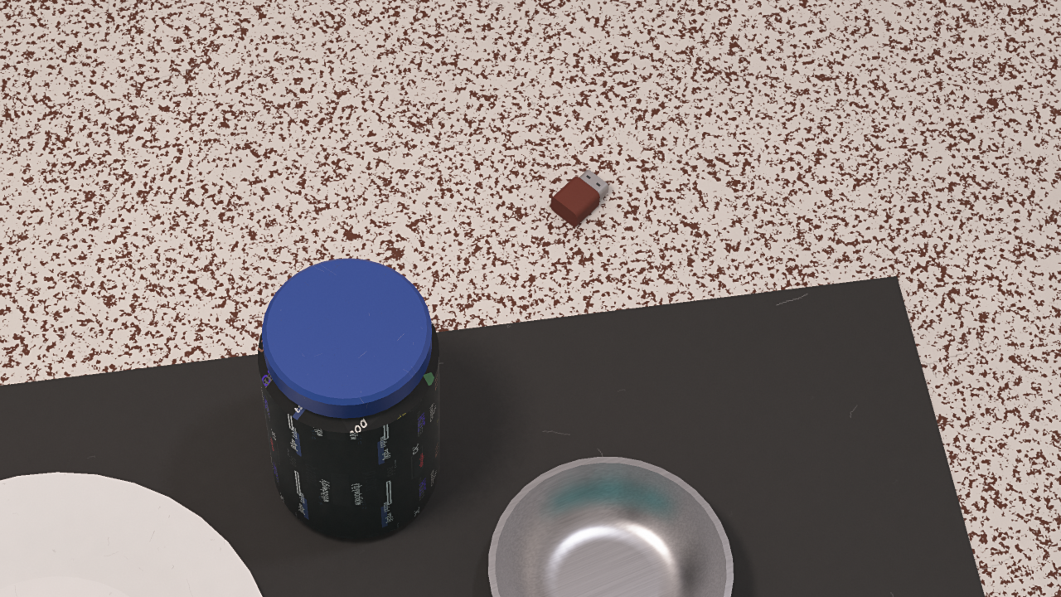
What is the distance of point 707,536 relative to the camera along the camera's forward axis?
3.438 ft

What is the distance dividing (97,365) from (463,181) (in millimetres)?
198

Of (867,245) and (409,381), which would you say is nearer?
(409,381)

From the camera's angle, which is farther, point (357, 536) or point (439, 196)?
point (439, 196)

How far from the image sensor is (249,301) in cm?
112.6

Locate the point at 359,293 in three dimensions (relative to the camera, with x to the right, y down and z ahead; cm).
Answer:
(-7.0, -0.2, 98.0)

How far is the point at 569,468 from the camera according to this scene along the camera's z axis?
1056mm

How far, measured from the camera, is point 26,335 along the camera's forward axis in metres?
1.113

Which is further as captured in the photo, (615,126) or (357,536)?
(615,126)

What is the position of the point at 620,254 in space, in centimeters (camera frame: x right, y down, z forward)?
(4.3, -2.1, 114.5)

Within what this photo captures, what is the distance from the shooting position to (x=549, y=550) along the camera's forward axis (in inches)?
41.66

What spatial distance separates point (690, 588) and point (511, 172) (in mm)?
237

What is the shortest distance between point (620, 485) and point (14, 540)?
267 millimetres

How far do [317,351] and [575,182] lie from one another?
0.227 meters

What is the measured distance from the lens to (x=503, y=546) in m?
1.040

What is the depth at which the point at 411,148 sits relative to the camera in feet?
3.846

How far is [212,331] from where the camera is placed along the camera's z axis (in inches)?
43.97
